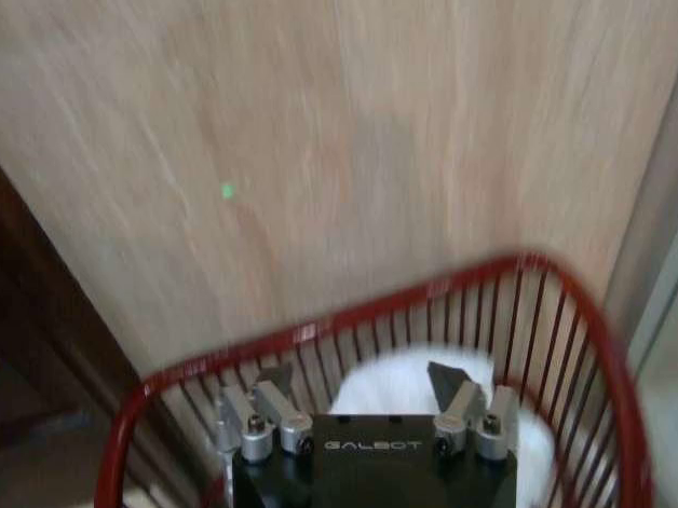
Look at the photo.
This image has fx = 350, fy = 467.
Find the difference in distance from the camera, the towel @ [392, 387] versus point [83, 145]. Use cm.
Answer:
~6.5 centimetres
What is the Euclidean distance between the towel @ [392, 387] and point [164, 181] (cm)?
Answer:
~22.0 centimetres
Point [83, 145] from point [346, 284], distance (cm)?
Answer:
~21.1 centimetres
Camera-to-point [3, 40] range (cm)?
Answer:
~20.7 centimetres
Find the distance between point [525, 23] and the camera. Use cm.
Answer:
~22.7 centimetres
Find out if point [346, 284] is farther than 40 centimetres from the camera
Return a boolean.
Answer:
False
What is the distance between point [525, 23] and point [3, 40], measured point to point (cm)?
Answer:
~31.8 centimetres
